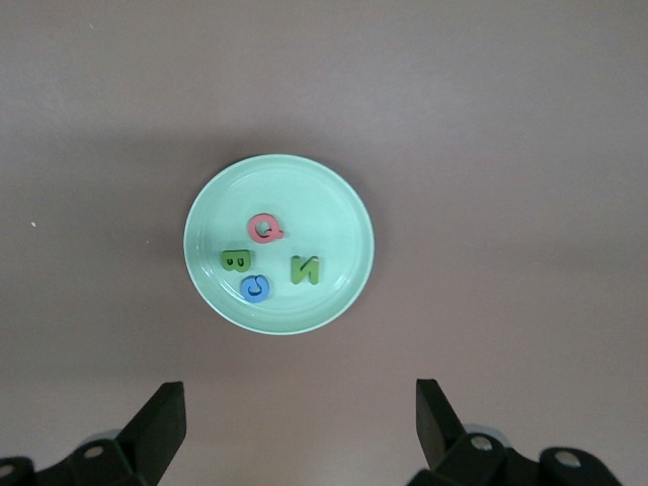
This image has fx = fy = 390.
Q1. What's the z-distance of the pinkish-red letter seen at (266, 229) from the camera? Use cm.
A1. approximately 42.3 cm

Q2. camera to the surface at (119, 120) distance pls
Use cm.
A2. approximately 39.0 cm

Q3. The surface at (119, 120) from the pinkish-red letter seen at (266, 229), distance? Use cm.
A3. approximately 18.2 cm

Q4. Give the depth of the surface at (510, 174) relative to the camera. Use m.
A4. approximately 0.419 m

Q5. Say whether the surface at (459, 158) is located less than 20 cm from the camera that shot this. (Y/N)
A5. N

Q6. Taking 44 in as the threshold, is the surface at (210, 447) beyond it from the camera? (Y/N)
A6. N

